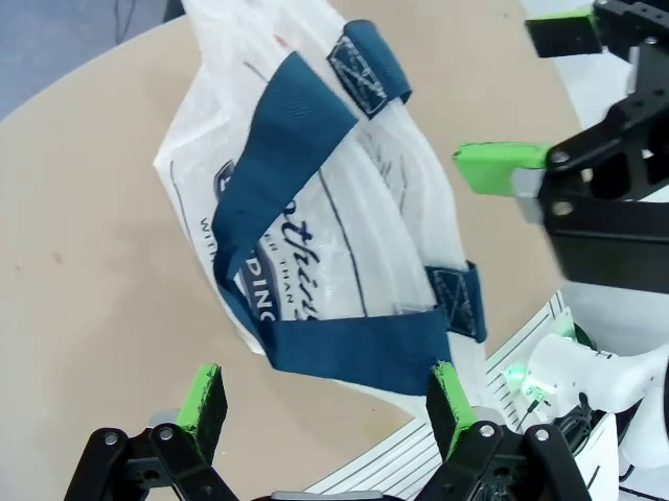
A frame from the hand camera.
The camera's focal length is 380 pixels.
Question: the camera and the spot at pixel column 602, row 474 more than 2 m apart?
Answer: Nope.

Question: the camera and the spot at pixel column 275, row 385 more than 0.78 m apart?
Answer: Nope.

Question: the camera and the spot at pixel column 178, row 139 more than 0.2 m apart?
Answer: Yep.

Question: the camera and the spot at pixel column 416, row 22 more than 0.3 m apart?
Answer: Yep.

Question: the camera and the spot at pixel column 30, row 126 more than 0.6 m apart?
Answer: Nope.

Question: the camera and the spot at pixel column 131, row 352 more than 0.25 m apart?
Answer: Yep.

